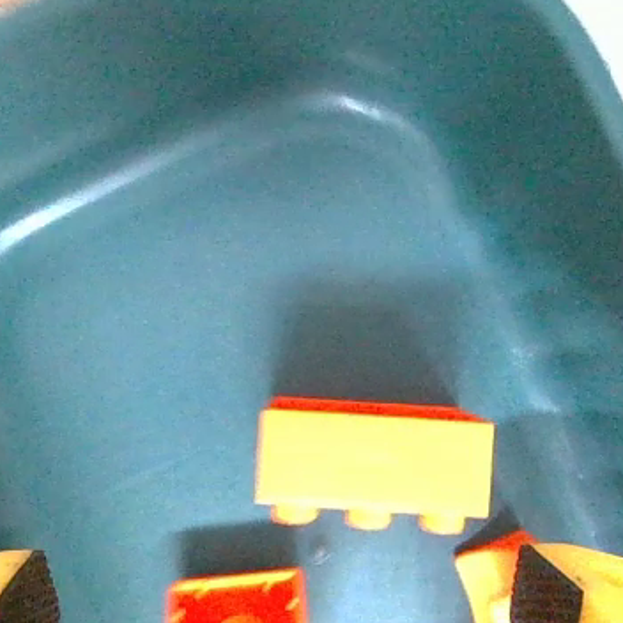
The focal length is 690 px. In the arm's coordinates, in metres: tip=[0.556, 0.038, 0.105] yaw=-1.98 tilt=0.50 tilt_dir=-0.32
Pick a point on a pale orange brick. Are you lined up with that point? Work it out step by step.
Pale orange brick: at (372, 461)
Where the gripper would land: (293, 506)
Error right in the image ≈ 0.017 m
Error up in the image ≈ 0.009 m
Image right, in the arm's axes = (cos(yaw), sin(yaw)) = (cos(-1.98), sin(-1.98)) = (-0.398, -0.917)
Image up, in the arm's axes = (-sin(yaw), cos(yaw)) = (0.917, -0.398)
Move = error right * image right + error up * image up = 0.017 * (-0.398, -0.917) + 0.009 * (0.917, -0.398) = (0.001, -0.019) m
Target = tip + move = (0.556, 0.038) + (0.001, -0.019) = (0.557, 0.019) m
Length of the move = sqrt(0.001^2 + (-0.019)^2) = 0.019 m
Lined up (within 0.02 m)? 0.019 < 0.02, so yes
